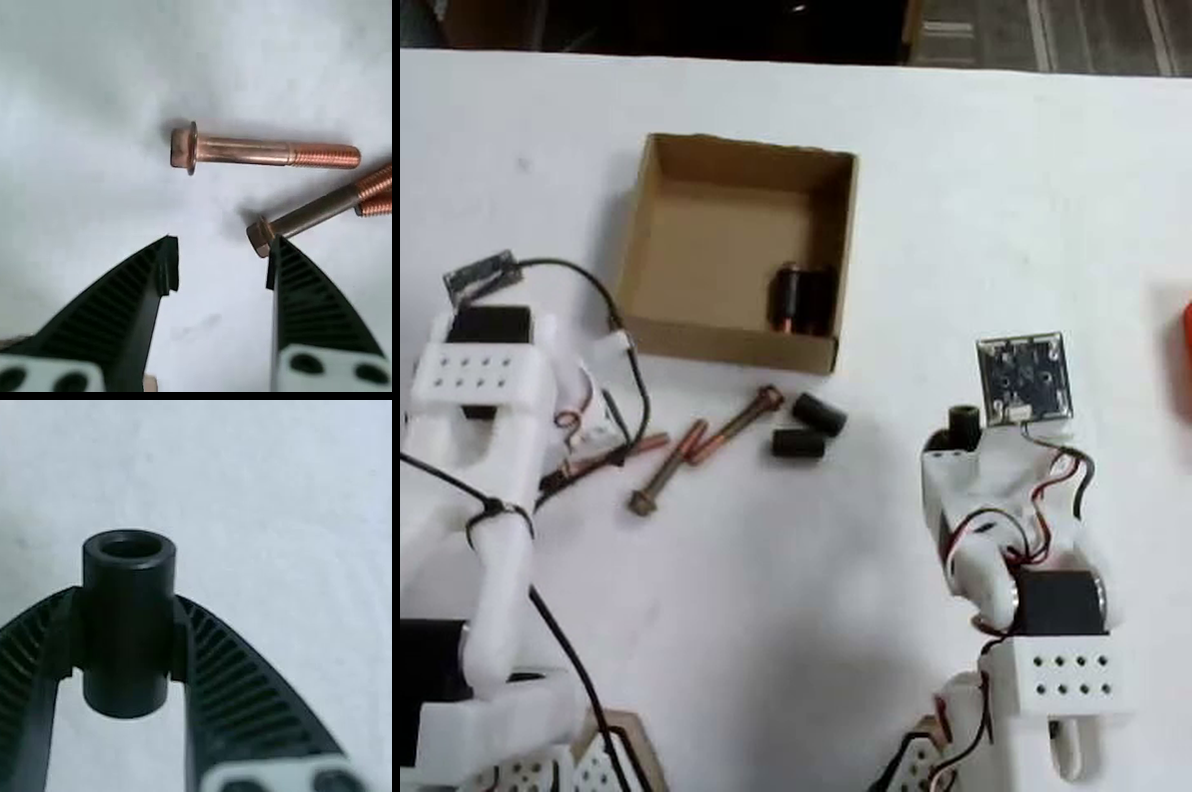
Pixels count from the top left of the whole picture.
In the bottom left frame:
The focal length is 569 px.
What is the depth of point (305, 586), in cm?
20.5
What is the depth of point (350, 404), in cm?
22.9
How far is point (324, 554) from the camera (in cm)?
20.9
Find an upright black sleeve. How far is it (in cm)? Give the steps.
Position in the image: (128, 603)
Edges: (131, 529), (131, 717)
Span in pixels = 717 − 529 = 188 px
Actual span ≈ 4.3 cm
Depth = focal length × actual span ÷ span in pixels = 569 × 4.3 ÷ 188 = 13.0 cm
